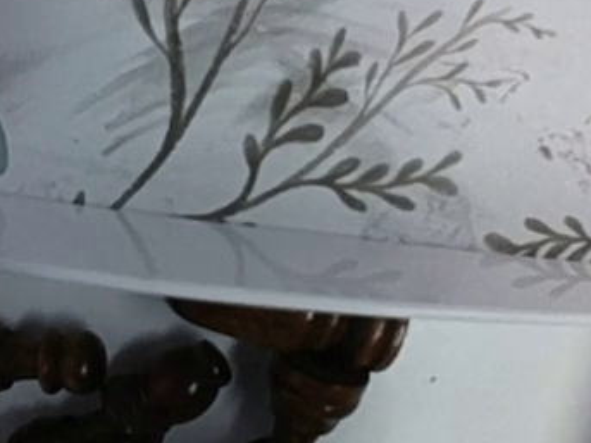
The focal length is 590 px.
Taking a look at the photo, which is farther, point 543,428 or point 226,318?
point 543,428

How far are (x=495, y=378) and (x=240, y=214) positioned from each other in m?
0.061

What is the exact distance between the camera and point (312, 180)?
0.329ft

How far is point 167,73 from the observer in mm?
93

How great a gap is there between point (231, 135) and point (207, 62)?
0.50 inches

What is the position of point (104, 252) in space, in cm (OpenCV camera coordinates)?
(-2.4, 0.4, 7.2)

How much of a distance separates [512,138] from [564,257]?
0.090 feet

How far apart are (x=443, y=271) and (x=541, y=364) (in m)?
0.042

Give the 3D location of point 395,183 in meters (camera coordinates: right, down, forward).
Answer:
(0.018, -0.007, 0.102)

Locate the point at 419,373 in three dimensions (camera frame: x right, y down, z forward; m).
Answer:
(0.024, 0.029, 0.109)

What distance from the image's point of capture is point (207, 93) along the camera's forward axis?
0.095 m

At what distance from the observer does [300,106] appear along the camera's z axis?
9.7cm

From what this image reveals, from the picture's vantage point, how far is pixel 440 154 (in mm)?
102

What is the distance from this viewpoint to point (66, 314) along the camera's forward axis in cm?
9.8

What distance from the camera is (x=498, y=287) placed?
84 mm

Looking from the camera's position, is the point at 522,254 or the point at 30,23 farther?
the point at 522,254

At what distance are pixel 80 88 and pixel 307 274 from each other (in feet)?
0.163

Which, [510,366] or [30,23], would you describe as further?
[510,366]

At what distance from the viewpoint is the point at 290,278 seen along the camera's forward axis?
7.4cm

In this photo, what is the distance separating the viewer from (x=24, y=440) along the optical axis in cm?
9.4

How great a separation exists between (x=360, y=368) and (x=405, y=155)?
0.037 metres
